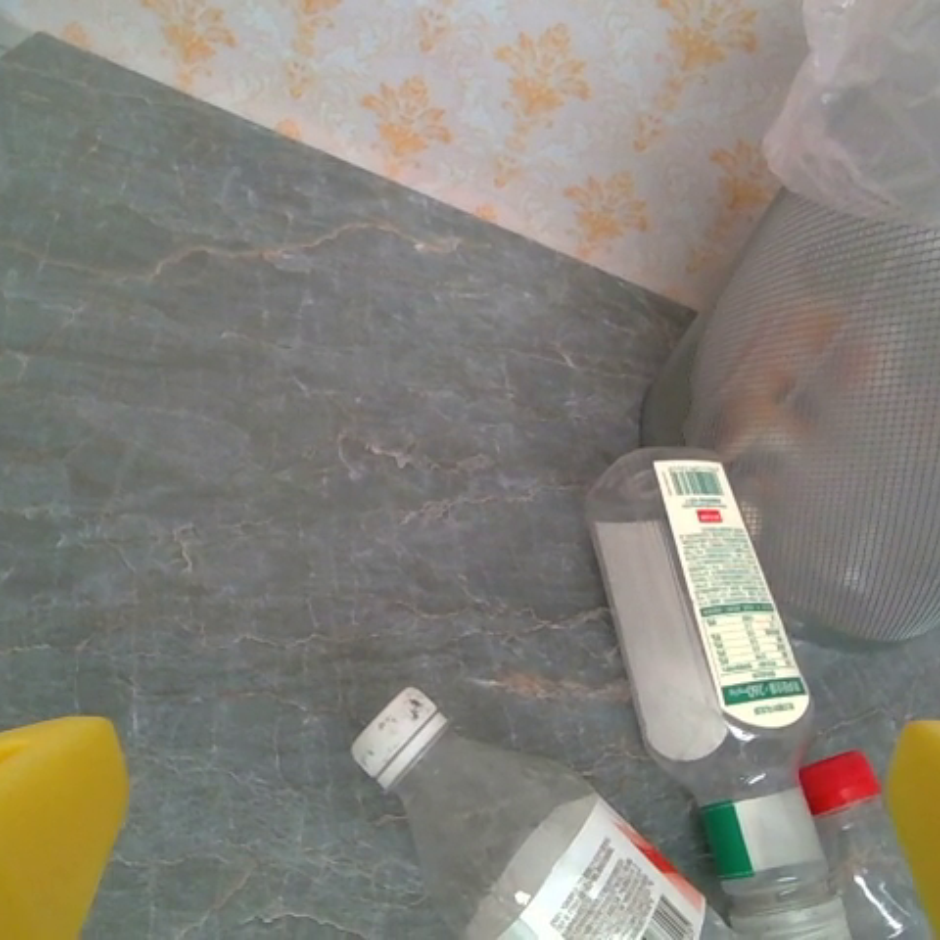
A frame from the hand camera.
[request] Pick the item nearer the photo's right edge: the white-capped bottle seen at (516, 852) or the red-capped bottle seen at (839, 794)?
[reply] the red-capped bottle
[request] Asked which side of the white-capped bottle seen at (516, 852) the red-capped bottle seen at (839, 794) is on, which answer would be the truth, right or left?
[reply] right
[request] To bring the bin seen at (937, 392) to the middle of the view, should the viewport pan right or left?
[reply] right
